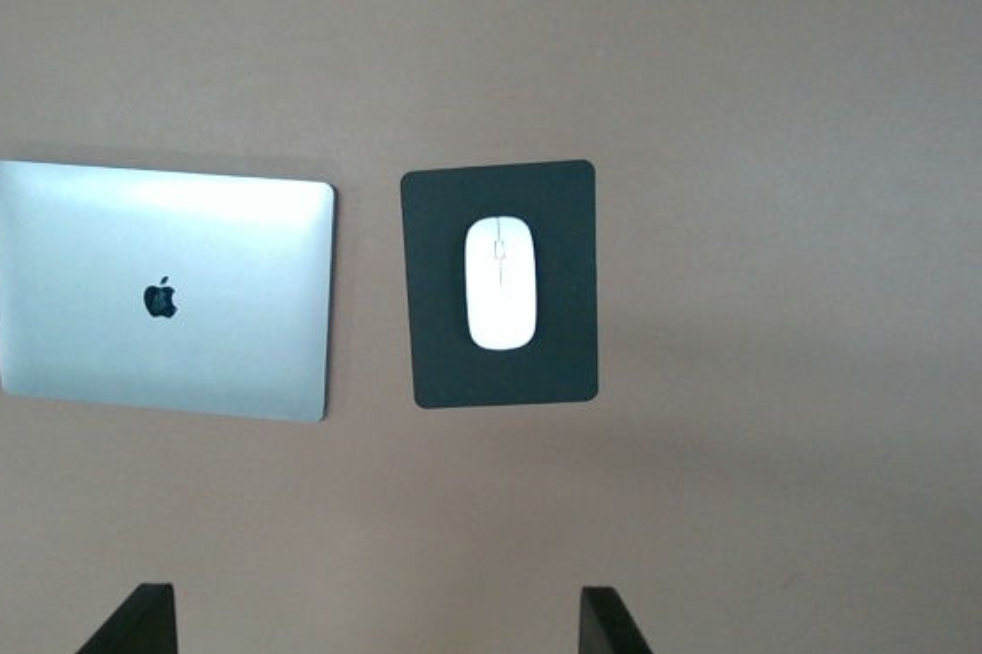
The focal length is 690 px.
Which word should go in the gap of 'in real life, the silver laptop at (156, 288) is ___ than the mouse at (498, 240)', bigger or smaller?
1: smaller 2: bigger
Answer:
2
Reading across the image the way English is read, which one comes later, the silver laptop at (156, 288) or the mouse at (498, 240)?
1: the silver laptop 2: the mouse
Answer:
2
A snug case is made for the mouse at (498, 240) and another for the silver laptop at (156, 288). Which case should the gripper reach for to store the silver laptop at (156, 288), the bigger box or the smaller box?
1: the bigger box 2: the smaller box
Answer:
1
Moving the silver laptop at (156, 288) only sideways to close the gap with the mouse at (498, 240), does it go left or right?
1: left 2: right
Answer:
2
